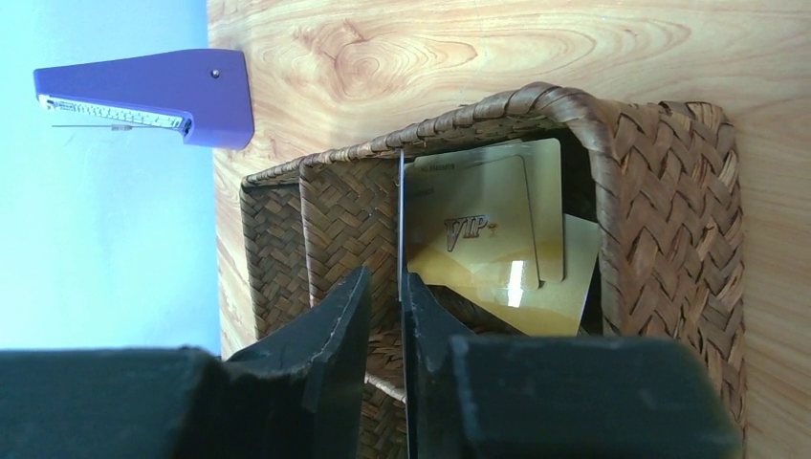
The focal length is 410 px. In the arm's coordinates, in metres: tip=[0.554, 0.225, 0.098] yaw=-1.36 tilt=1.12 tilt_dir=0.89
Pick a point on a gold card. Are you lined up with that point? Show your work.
Gold card: pixel (469, 243)
Going straight down, the gripper lands at: (486, 259)
Gap right in the image ≈ -0.010 m
Gap up in the image ≈ 0.006 m
Image right, in the arm's axes = (cos(yaw), sin(yaw)) = (cos(-1.36), sin(-1.36)) = (0.209, -0.978)
Image up, in the arm's axes = (-sin(yaw), cos(yaw)) = (0.978, 0.209)
Move = gap right · image right + gap up · image up = -0.010 · (0.209, -0.978) + 0.006 · (0.978, 0.209) = (0.004, 0.011) m
Target = tip + move = (0.554, 0.225) + (0.004, 0.011) = (0.558, 0.236) m
Length of the move = √(0.004² + 0.011²) = 0.012 m
Lined up (within 0.02 m)? 0.012 < 0.02, so yes
